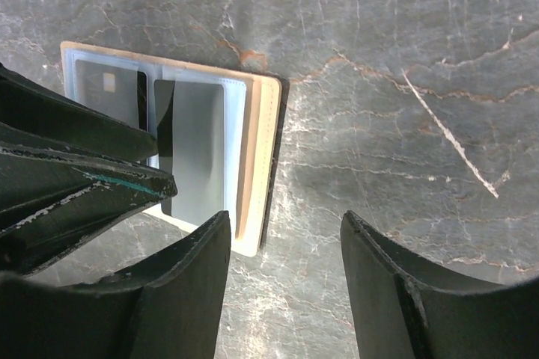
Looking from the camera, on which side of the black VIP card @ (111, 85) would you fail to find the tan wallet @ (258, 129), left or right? left
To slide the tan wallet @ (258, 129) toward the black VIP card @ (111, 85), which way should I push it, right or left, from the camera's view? left
